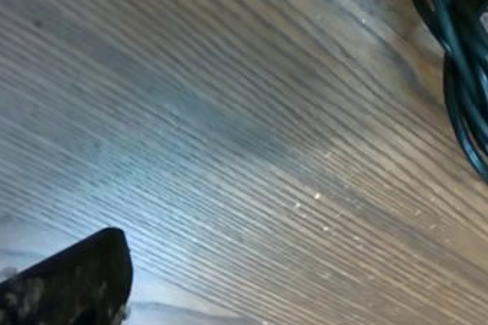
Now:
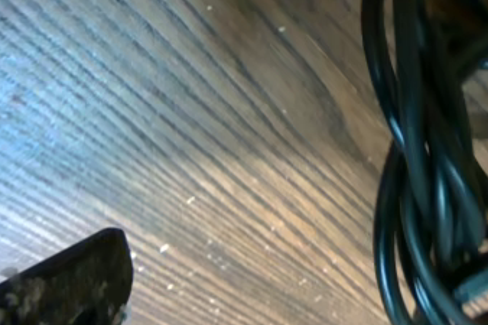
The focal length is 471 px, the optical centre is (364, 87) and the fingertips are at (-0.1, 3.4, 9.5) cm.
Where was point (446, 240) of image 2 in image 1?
out of view
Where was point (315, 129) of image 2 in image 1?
[398, 85]
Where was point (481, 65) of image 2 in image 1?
out of view
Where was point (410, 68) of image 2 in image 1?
[443, 11]
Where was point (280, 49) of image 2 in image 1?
[366, 34]
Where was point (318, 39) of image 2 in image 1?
[386, 22]
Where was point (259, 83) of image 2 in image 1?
[356, 59]
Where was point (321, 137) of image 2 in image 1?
[404, 90]
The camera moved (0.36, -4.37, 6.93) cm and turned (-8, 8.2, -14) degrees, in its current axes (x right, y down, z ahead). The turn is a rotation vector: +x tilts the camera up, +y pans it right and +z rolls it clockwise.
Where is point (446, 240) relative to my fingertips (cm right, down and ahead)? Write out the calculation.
Same point in image 1: out of view, so can't triangulate
Estimated depth ≈ 10.4 cm
Right of the camera = (x − centre x) × depth ÷ focal length = (446 − 364) × 10.4 ÷ 471 = 1.8 cm
Down from the camera = (y − centre y) × depth ÷ focal length = (240 − 87) × 10.4 ÷ 471 = 3.4 cm
Offset = (right, down, depth) − fingertips = (1.8, 3.4, 10.4) − (-0.1, 3.4, 9.5) = (1.9, 0.0, 0.9) cm
Between the fingers? maybe
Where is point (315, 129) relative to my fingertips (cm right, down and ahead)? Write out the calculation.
Same point in image 1: (398, 85)
Lens distortion: small
Corrected for the turn = (398, 85) rotated by (8, -8.2, 14) degrees = (339, 19)
Disparity in y = 19 − 129 = -110 px
Pixels from centre = 19 − 87 = -68 px
Depth = (focal length × move down − pixels from centre × move ahead) ÷ disparity = (471 × (-4.37) − (-68) × 6.93) ÷ (-110) = (-2058.27 − (-471.24)) ÷ (-110) = -1587.03 ÷ (-110) = 14.4 cm
Right of the camera = (x − centre x) × depth ÷ focal length = (315 − 364) × 14.4 ÷ 471 = -1.5 cm
Down from the camera = (y − centre y) × depth ÷ focal length = (129 − 87) × 14.4 ÷ 471 = 1.3 cm
Offset = (right, down, depth) − fingertips = (-1.5, 1.3, 14.4) − (-0.1, 3.4, 9.5) = (-1.4, -2.1, 4.9) cm
Between the fingers? no
